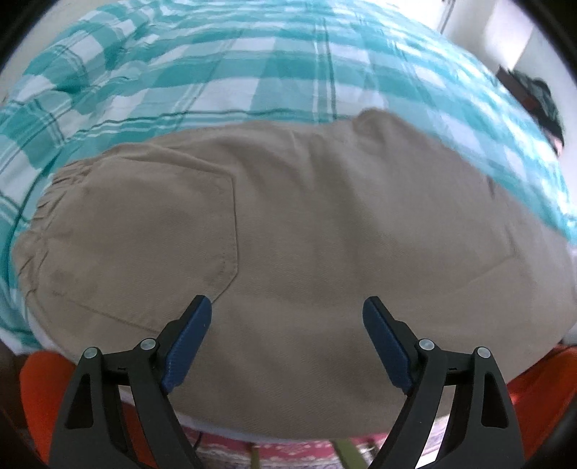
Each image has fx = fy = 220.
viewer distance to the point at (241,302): 118 mm
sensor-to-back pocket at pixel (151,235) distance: 128 mm
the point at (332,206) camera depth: 156 mm
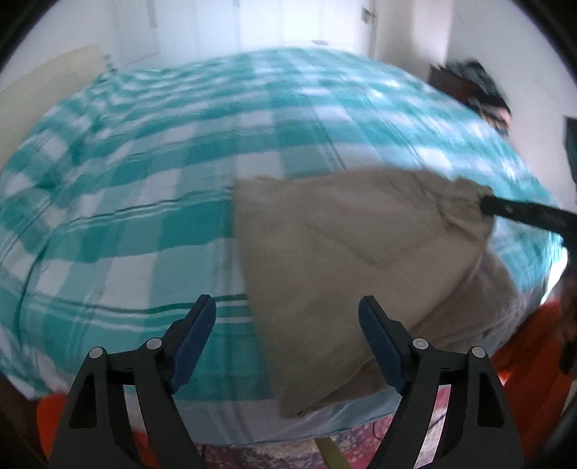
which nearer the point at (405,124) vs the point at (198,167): The point at (198,167)
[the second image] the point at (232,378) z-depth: 141 mm
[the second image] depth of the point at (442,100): 562 mm
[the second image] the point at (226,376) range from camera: 142 mm
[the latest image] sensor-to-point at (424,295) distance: 161 mm
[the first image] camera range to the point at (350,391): 96 mm
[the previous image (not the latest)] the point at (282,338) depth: 110 mm
